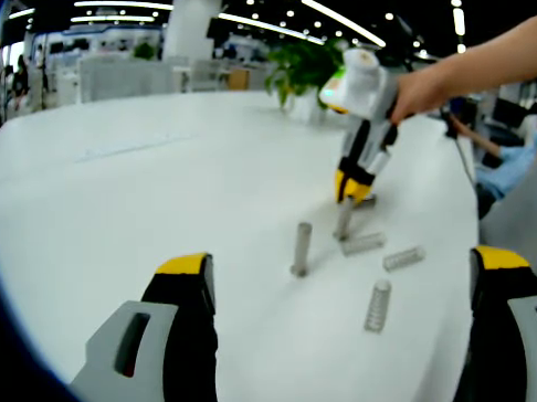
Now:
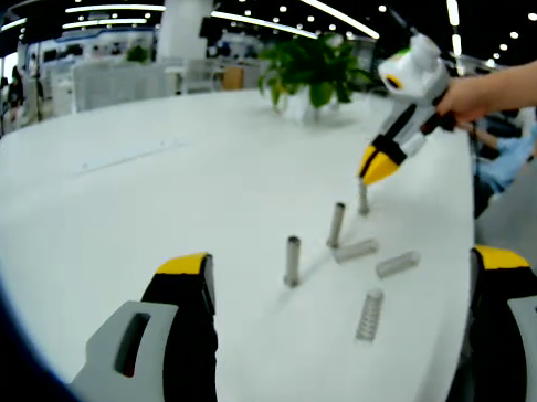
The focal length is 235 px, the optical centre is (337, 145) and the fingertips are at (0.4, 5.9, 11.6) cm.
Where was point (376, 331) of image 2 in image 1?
[384, 322]
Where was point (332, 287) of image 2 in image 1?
[339, 279]
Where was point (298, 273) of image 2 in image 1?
[306, 263]
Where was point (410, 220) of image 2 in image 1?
[417, 216]
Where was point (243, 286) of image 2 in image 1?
[249, 276]
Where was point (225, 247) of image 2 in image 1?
[228, 241]
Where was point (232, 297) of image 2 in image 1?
[238, 287]
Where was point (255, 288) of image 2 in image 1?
[261, 278]
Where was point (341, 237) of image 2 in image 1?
[349, 230]
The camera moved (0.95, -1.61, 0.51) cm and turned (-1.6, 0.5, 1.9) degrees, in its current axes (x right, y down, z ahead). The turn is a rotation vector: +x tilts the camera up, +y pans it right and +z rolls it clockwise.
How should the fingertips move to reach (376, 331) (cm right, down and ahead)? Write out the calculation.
Same point in image 1: (384, 322)
Lens distortion: too large to triangulate
Estimated depth ≈ 15.4 cm
Right of the camera ≈ 3.4 cm
Down from the camera ≈ 16.1 cm
Offset = (right, down, depth) − fingertips = (3.4, 16.1, 15.4) − (0.4, 5.9, 11.6) = (3.0, 10.2, 3.8) cm
Would closing now pinch that exact spot? no
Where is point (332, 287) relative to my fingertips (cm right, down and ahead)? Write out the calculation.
Same point in image 1: (339, 279)
Lens distortion: too large to triangulate
Estimated depth ≈ 20.0 cm
Right of the camera ≈ -0.6 cm
Down from the camera ≈ 13.9 cm
Offset = (right, down, depth) − fingertips = (-0.6, 13.9, 20.0) − (0.4, 5.9, 11.6) = (-1.0, 8.0, 8.4) cm
Would closing now pinch that exact spot? no
